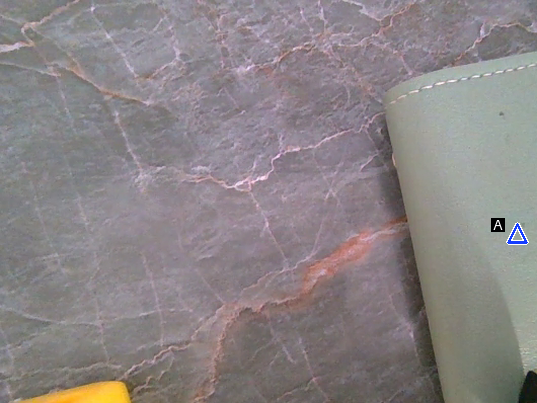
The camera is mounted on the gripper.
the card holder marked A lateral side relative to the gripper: right
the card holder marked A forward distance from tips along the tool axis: 15 mm
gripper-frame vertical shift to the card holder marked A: 34 mm up
